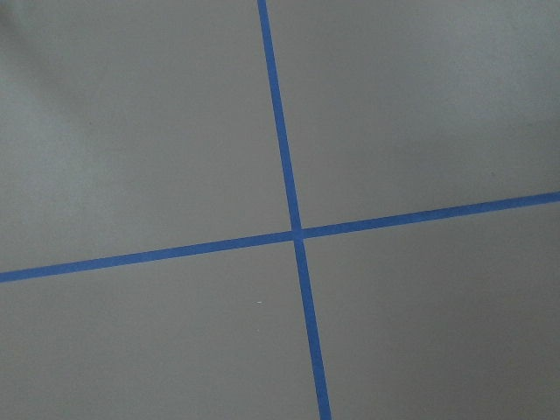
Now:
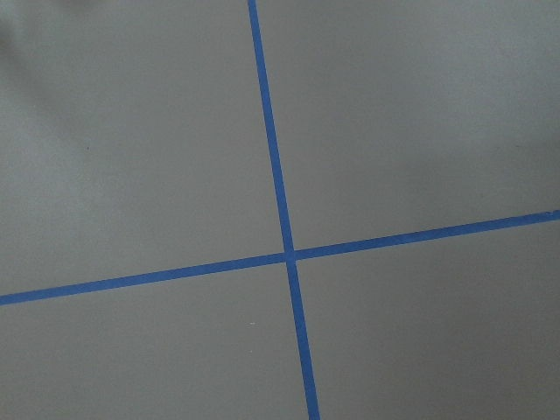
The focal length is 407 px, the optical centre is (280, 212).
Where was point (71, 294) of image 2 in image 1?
[73, 271]
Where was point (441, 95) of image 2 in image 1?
[453, 73]
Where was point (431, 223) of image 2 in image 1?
[442, 202]
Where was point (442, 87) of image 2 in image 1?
[454, 65]
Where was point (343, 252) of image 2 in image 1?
[352, 231]
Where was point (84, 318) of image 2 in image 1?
[87, 295]
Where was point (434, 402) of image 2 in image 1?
[444, 382]
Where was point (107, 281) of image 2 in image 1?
[110, 258]
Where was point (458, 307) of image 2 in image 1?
[470, 287]
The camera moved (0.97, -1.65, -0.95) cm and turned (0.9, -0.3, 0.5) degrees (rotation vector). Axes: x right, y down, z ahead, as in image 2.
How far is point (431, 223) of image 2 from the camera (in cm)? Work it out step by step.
Same point in image 1: (442, 202)
Lens distortion: small
Corrected for the turn = (442, 202) rotated by (-0.9, 0.3, -0.5) degrees = (444, 207)
Parallax in y = 207 - 223 = -16 px
Pixels from centre = 207 - 212 = -5 px
Depth = (focal length * move down - pixels from centre * move ahead) / parallax = (407 * (-1.65) - (-5) * (-0.95)) / (-16) = (-671.55 - 4.75) / (-16) = -676.3 / (-16) = 42.3 cm
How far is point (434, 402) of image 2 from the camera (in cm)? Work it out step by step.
Same point in image 1: (444, 382)
Lens distortion: small
Corrected for the turn = (444, 382) rotated by (-0.9, 0.3, -0.5) degrees = (449, 388)
Parallax in x = 449 - 434 = 15 px
Pixels from centre = 449 - 280 = 169 px
Depth = (focal length * move right - pixels from centre * move ahead) / parallax = (407 * 0.97 - 169 * (-0.95)) / 15 = (394.79 - (-160.55)) / 15 = 555.34 / 15 = 37.0 cm
